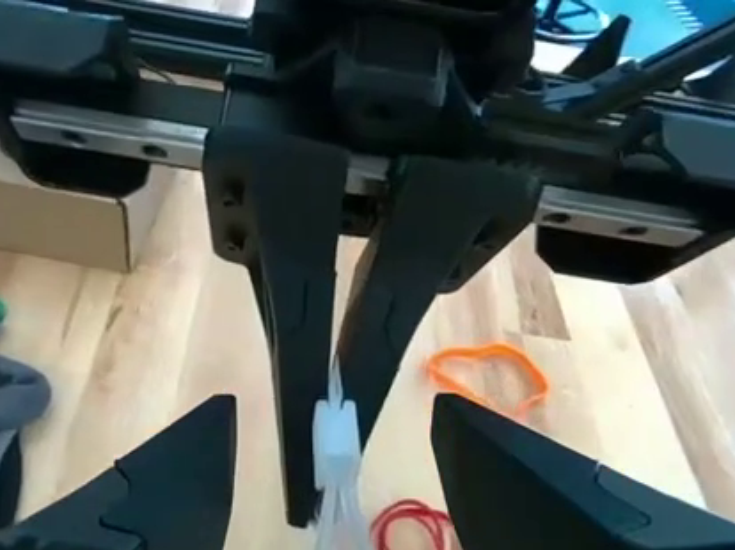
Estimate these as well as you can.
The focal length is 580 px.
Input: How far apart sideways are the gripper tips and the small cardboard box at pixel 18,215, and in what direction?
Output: Left by 15.1 centimetres.
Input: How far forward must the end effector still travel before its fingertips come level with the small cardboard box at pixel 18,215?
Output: 20.2 centimetres.
